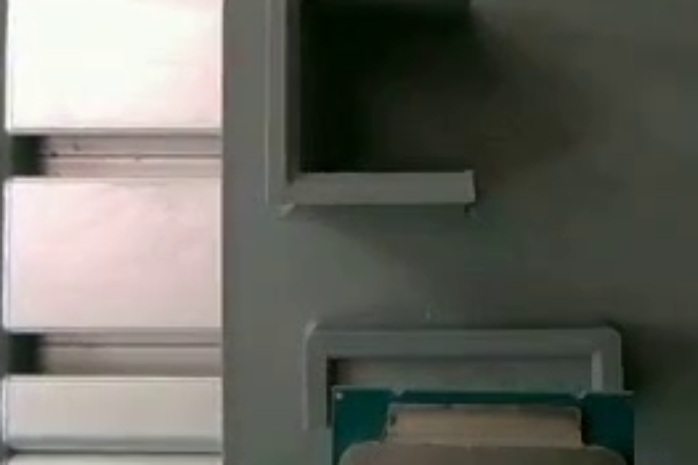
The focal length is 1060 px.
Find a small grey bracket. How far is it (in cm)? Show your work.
Location: (402, 357)
Edge pixels: (303, 375), (622, 375)
Apparent size = 622 - 303 = 319 px
Actual size ≈ 5.8 cm
Depth = focal length * actual size / apparent size = 1060 * 5.8 / 319 = 19.3 cm
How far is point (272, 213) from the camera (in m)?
0.205
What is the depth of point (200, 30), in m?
0.214
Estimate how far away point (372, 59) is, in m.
0.206
